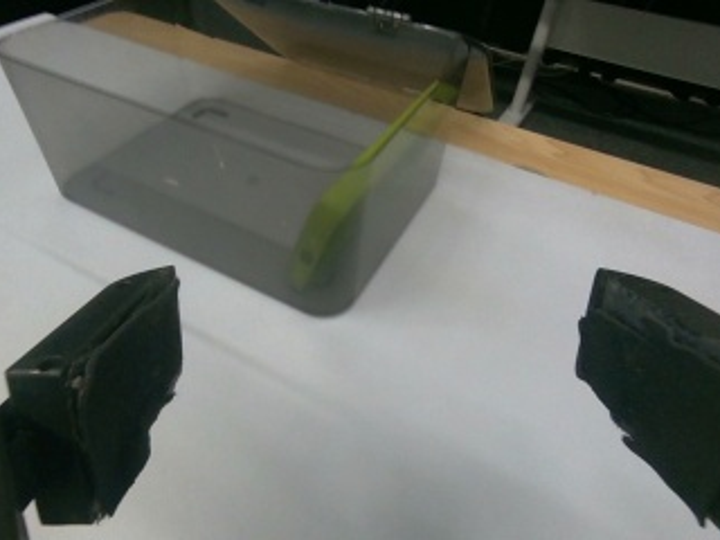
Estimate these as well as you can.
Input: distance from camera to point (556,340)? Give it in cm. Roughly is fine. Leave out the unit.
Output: 27
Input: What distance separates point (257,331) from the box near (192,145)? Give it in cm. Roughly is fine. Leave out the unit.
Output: 10
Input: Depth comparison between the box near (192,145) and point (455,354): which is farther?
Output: point (455,354)
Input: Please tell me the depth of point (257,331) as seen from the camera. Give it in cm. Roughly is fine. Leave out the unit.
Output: 26
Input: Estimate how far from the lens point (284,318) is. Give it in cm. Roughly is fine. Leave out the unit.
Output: 26
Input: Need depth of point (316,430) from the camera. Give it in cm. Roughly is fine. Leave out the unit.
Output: 22
